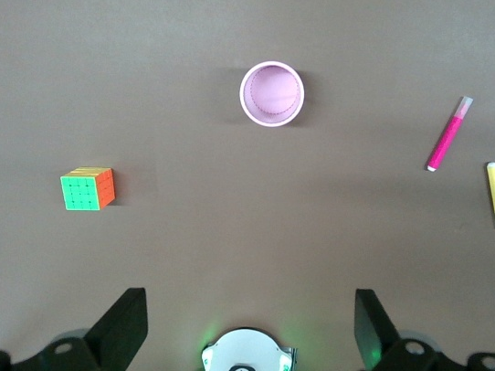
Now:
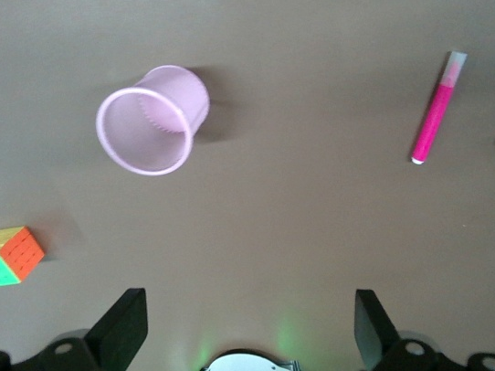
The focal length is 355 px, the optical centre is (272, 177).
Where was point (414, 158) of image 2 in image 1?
[429, 166]
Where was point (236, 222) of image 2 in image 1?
[287, 196]
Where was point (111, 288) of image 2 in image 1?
[158, 242]
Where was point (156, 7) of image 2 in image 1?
[286, 26]
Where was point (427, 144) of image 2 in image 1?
[440, 157]
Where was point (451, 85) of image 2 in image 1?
[461, 117]
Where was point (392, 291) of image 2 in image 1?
[392, 283]
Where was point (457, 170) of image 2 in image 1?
[456, 183]
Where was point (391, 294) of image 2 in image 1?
[391, 286]
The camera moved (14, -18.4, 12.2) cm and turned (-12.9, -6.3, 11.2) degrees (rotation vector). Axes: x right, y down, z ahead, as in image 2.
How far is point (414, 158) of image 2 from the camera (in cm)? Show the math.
Same point in image 1: (429, 166)
Lens distortion: small
With the camera's turn undone = (429, 166) rotated by (12.9, 6.3, -11.2) degrees = (473, 43)
Shift in y = 43 - 158 = -115 px
Pixels from centre = 43 - 177 = -134 px
Depth = (focal length * move down - pixels from centre * move ahead) / shift = (355 * (-18.4) - (-134) * 12.2) / (-115) = (-6532 - (-1634.8)) / (-115) = -4897.2 / (-115) = 42.6 cm
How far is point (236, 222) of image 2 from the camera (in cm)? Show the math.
Same point in image 1: (287, 196)
Lens distortion: small
With the camera's turn undone = (287, 196) rotated by (12.9, 6.3, -11.2) degrees = (322, 108)
Shift in y = 108 - 222 = -114 px
Pixels from centre = 108 - 177 = -69 px
Depth = (focal length * move down - pixels from centre * move ahead) / shift = (355 * (-18.4) - (-69) * 12.2) / (-114) = (-6532 - (-841.8)) / (-114) = -5690.2 / (-114) = 49.9 cm
